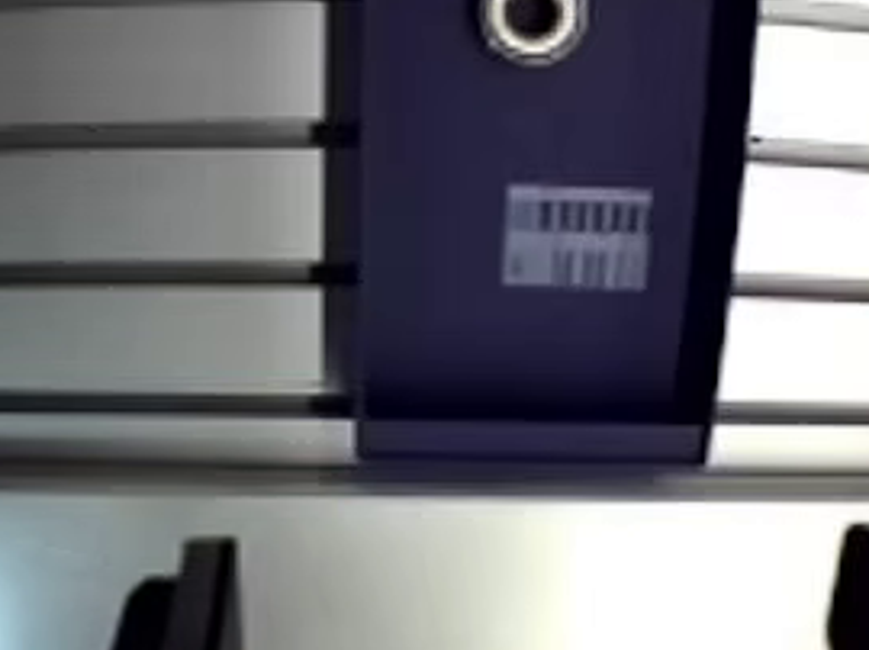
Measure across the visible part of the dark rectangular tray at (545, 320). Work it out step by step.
Actual span ≈ 14.0 cm
Edge pixels: (329, 143), (744, 158)
Span in the image = √((744 - 329)² + (158 - 143)²) = 415 px
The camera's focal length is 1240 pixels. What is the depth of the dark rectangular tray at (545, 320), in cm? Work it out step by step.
Distance from the camera = focal length · actual span / span in the image = 1240 · 14.0 / 415 = 41.8 cm
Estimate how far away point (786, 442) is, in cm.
45.3
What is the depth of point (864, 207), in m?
0.412
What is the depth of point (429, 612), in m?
0.474
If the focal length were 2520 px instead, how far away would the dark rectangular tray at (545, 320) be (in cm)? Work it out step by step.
Distance from the camera = focal length · actual span / span in the image = 2520 · 14.0 / 415 = 85.0 cm
